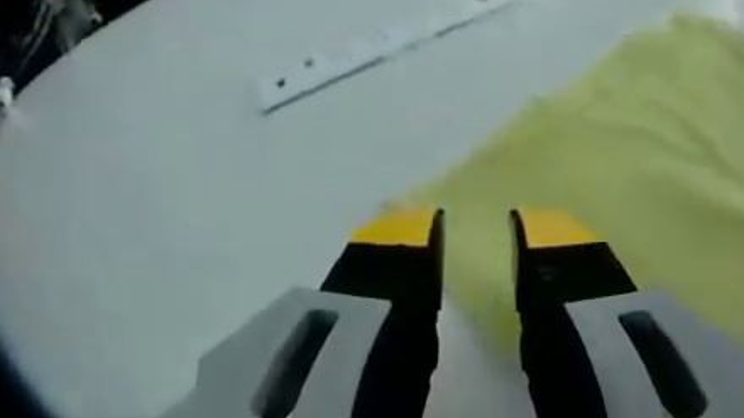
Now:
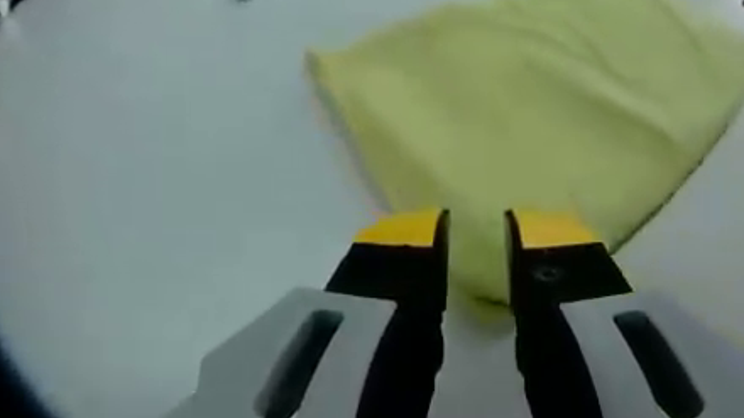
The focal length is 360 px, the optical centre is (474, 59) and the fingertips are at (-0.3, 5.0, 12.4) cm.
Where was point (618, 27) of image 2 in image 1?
[713, 99]
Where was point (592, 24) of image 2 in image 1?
[688, 101]
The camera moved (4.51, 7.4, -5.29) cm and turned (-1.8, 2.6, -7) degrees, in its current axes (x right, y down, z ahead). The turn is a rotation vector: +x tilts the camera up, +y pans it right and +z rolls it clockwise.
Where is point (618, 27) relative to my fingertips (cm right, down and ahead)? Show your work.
Match in image 1: (713, 99)
Lens distortion: too large to triangulate
Estimated depth ≈ 29.5 cm
Right of the camera ≈ 12.5 cm
Down from the camera ≈ -2.7 cm
Offset = (right, down, depth) - fingertips = (12.5, -2.7, 29.5) - (-0.3, 5.0, 12.4) = (12.8, -7.7, 17.1) cm
Between the fingers? no
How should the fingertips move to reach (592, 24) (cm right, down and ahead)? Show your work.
Match in image 1: (688, 101)
Lens distortion: too large to triangulate
Estimated depth ≈ 29.6 cm
Right of the camera ≈ 10.1 cm
Down from the camera ≈ -3.0 cm
Offset = (right, down, depth) - fingertips = (10.1, -3.0, 29.6) - (-0.3, 5.0, 12.4) = (10.4, -8.0, 17.2) cm
Between the fingers? no
